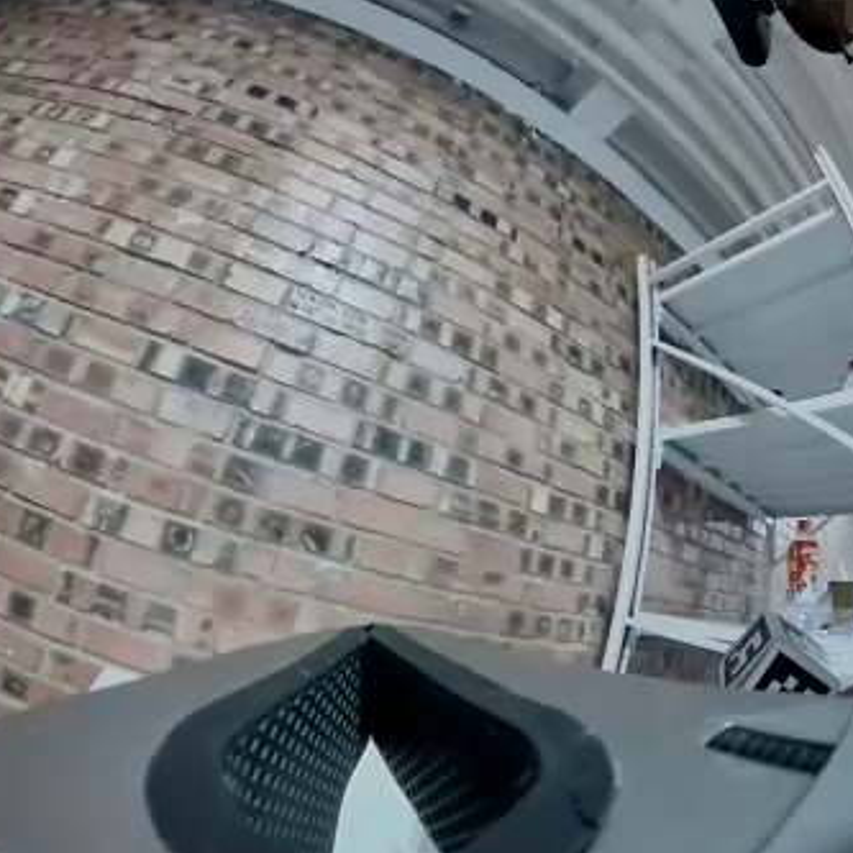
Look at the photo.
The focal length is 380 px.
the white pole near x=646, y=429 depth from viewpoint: 32.7 in
